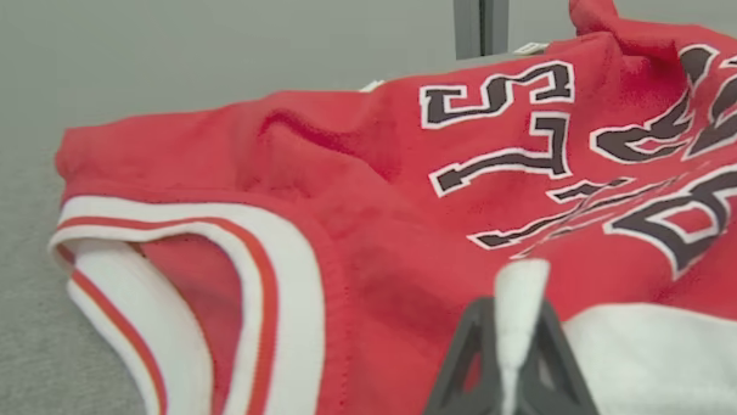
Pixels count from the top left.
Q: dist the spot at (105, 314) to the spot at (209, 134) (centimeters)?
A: ~6.7 centimeters.
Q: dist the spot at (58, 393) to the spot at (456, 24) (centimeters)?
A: ~56.7 centimeters.
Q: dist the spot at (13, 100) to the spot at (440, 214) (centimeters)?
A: ~57.1 centimeters.
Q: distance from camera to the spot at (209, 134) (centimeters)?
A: ~22.4 centimeters.
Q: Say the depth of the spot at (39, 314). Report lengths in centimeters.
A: ~22.1 centimeters.
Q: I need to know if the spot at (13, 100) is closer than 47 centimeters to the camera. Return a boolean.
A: False
